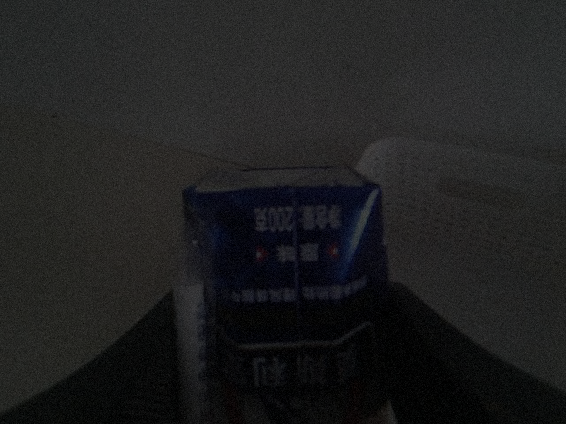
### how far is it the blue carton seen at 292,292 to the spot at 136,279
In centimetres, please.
30.2 cm.

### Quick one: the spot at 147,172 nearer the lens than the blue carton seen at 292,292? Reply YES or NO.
NO.

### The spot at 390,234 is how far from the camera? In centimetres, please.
34.1 cm.

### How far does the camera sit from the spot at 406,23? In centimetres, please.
25.2 cm.

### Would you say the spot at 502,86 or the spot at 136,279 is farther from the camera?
The spot at 136,279.

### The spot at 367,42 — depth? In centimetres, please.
27.2 cm.

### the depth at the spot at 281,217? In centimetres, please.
8.7 cm.

